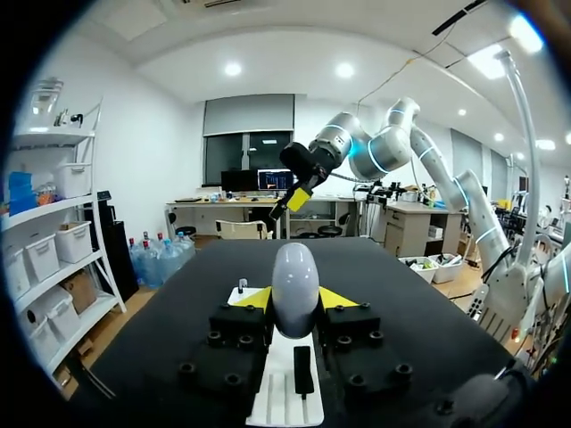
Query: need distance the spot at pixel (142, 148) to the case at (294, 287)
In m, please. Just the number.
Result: 2.58
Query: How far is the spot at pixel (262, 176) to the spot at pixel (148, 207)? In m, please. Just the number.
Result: 1.67
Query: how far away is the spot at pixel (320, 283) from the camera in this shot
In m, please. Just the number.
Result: 0.43
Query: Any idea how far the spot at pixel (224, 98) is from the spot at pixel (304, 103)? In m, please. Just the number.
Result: 1.42
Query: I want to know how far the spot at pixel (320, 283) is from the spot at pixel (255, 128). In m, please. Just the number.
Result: 2.96
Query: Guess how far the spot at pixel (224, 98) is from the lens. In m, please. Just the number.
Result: 2.67
